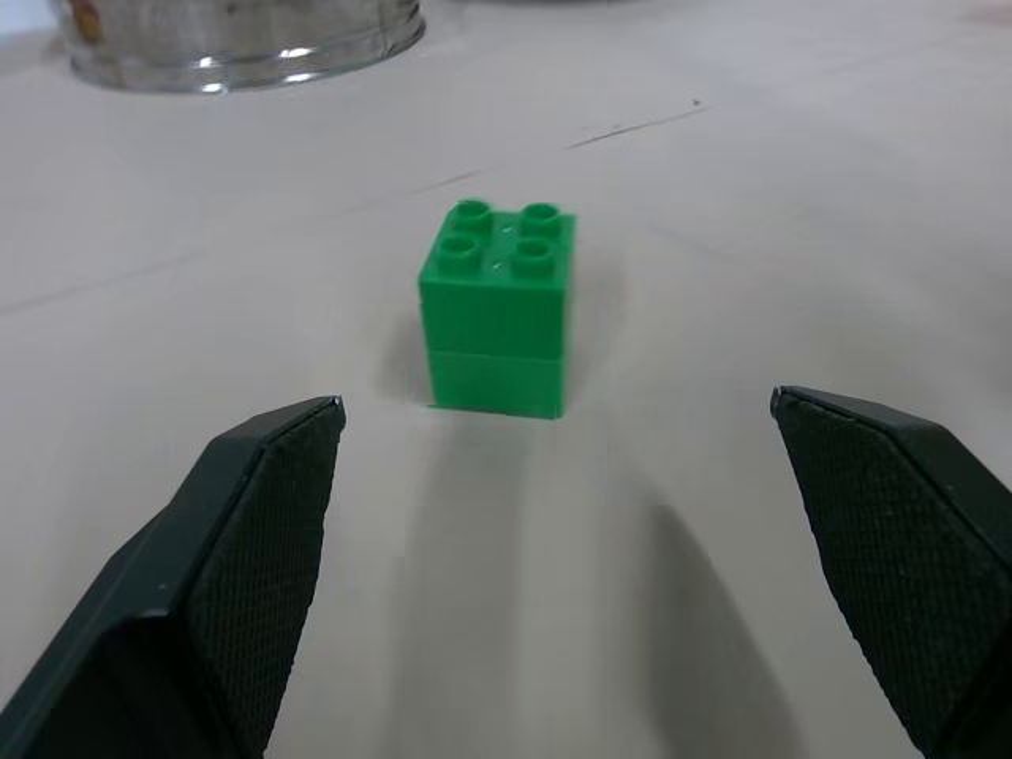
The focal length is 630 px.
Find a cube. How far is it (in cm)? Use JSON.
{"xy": [498, 309], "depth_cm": 13.2}
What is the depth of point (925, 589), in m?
0.066
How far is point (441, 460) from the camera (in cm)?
14.2
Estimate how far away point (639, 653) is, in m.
0.107
